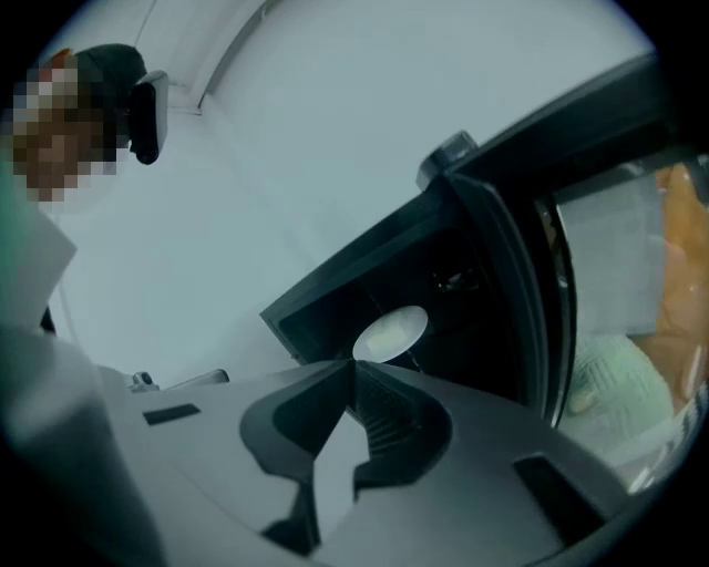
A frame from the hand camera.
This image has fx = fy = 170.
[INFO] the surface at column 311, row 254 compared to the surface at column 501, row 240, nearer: The surface at column 501, row 240
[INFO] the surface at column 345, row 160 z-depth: 54.0 cm
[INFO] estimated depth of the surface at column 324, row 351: 34.1 cm
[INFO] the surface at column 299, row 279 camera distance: 82.1 cm
